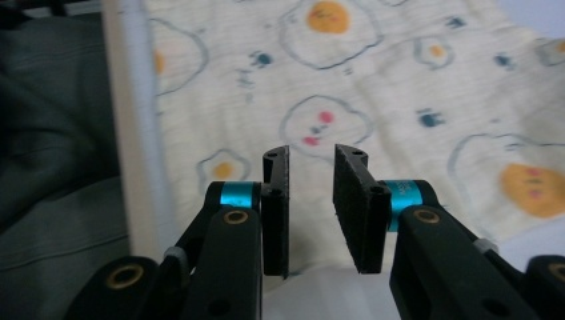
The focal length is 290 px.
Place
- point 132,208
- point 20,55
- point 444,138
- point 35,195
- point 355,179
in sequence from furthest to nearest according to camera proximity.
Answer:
1. point 20,55
2. point 35,195
3. point 444,138
4. point 132,208
5. point 355,179

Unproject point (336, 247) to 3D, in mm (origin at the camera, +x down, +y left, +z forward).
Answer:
(42, -26, 138)

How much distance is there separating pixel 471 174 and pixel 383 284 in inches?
3.23

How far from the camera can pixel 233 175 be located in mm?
155

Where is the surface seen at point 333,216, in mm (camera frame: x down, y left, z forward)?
(29, -26, 146)

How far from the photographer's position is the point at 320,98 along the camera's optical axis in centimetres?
18.4

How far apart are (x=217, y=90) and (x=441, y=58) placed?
0.158 meters

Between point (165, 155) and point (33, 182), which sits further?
point (33, 182)

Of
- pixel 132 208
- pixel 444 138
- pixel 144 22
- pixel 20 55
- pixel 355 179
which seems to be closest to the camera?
pixel 355 179

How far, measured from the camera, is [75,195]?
254mm

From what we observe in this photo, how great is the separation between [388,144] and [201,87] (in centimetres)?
12.0

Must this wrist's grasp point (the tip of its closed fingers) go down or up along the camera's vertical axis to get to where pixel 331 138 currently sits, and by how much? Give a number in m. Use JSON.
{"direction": "up", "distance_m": 0.019}

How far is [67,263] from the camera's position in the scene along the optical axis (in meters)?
0.212

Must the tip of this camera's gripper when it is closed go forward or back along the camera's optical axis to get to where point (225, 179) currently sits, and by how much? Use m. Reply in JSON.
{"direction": "forward", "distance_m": 0.042}

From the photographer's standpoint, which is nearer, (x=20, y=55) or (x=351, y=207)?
(x=351, y=207)

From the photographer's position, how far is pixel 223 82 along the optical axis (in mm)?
188

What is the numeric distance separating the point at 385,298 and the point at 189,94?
0.156 metres

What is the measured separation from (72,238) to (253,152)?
0.171 m

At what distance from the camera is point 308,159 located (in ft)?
0.530

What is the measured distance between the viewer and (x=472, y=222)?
14.6 centimetres

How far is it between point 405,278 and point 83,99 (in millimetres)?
342

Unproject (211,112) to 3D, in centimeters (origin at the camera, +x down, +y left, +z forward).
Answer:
(-2.8, 4.3, 17.6)

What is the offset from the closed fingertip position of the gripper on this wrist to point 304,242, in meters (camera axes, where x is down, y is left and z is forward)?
(0.033, -0.002, 0.026)

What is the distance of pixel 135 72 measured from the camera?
0.191 m

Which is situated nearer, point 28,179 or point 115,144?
point 28,179

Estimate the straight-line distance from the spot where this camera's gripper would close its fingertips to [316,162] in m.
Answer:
0.050

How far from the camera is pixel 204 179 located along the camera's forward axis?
0.154 metres
